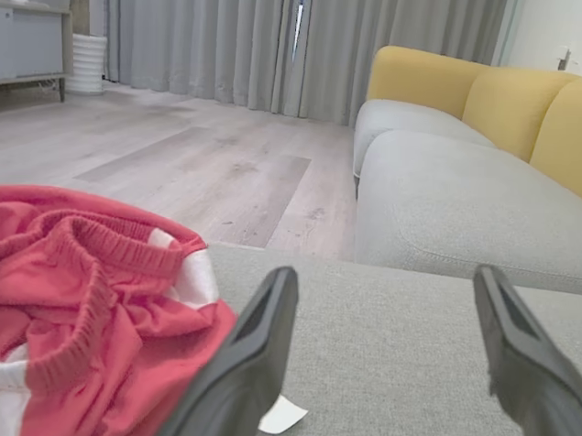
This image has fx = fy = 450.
How far would I have to move to get from the spot at (151, 194) to the spot at (71, 311) in a straight line?
(a) 2.05 meters
(b) 4.05 meters
(c) 1.46 meters
(d) 2.88 meters
c
Tell me the distance between the camera and the spot at (445, 134).
(a) 1.62 meters
(b) 6.58 meters
(c) 3.26 meters
a
Guess how far the spot at (164, 88) is from the lens.
(a) 2.14 meters
(b) 6.70 meters
(c) 1.21 meters
(d) 3.78 meters
d
